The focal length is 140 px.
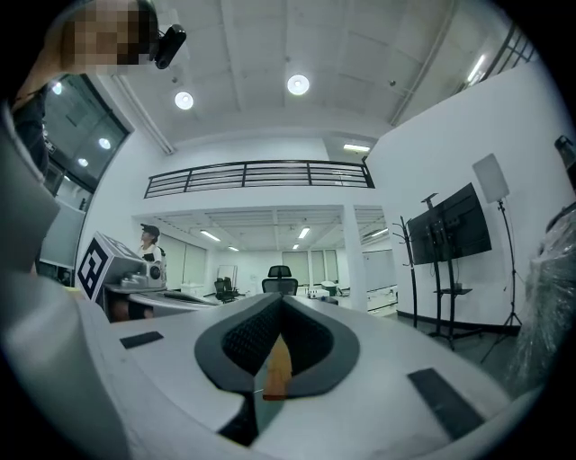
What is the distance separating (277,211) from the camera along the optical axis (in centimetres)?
327.5

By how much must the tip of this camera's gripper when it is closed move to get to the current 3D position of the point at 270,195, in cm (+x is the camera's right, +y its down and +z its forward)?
(-28.0, -69.4, 246.9)

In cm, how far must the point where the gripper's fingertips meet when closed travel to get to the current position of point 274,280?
192.9

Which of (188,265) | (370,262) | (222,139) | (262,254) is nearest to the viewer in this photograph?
(370,262)

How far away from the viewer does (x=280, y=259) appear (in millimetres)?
6609

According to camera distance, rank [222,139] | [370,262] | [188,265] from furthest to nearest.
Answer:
[188,265] > [222,139] > [370,262]

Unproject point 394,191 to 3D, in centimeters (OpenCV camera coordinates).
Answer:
(215.4, -72.4, 220.7)

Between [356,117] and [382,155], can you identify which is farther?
[356,117]

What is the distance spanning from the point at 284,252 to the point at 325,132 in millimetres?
5339

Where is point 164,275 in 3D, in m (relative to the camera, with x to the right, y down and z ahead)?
(-1.516, 0.590, 1.320)

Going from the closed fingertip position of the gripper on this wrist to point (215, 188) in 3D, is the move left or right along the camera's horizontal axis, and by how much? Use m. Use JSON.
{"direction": "left", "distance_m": 1.572}

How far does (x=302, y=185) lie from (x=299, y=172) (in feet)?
1.731

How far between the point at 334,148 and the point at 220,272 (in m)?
7.487

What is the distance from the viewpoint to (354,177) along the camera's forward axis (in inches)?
123.80

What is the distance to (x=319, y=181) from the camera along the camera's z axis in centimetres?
297.3

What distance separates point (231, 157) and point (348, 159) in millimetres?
4282

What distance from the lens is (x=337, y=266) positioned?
6.342m

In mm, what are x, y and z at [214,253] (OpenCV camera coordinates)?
(-3611, 1302, 6445)

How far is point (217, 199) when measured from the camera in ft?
8.282

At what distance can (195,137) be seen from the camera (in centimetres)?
304.8

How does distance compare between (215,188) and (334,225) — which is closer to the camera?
(215,188)

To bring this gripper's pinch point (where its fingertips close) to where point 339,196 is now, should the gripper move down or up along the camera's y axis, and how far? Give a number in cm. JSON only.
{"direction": "up", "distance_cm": 71.6}

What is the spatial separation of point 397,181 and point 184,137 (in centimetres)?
550.7

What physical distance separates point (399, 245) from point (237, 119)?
515.8 cm

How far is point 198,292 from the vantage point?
481.0 cm

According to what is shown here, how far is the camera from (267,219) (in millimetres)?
3653

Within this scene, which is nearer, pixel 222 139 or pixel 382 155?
pixel 382 155
